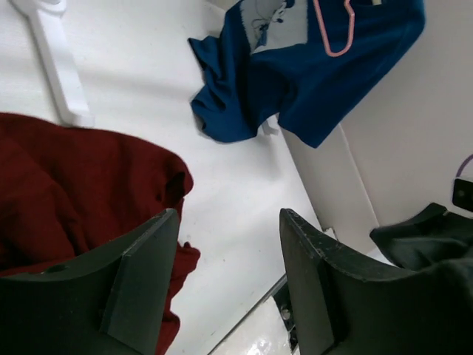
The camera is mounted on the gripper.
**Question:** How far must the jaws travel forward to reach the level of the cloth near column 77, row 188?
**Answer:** 11 cm.

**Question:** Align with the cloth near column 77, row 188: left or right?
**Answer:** Left.

